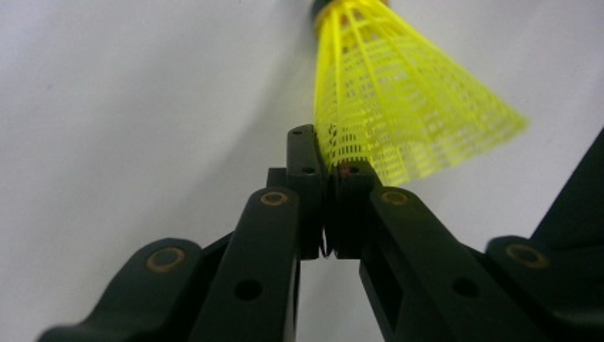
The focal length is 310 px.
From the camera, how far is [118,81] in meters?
0.11

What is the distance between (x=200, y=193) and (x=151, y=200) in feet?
0.06

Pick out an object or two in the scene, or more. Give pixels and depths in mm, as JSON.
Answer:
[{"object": "yellow shuttlecock", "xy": [399, 107], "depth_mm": 98}]

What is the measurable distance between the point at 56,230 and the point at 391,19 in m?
0.14

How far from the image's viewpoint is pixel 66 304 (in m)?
0.12

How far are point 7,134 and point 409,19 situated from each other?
6.15 inches

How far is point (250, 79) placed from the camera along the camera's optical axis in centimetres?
11.9

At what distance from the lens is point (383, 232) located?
2.79 inches

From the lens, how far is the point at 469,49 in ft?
0.44

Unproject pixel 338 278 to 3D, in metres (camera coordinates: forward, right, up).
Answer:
(0.132, 0.015, -0.046)

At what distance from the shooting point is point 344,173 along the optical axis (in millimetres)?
88

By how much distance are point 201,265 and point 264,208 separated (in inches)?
0.79

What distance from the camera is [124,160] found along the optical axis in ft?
0.37

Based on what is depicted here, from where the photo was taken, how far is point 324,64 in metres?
0.10

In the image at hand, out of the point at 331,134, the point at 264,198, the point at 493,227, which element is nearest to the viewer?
the point at 264,198

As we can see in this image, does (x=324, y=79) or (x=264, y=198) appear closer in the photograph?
(x=264, y=198)

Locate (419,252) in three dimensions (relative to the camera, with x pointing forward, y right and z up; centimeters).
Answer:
(6.1, 2.3, -1.6)

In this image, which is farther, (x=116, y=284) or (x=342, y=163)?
(x=342, y=163)
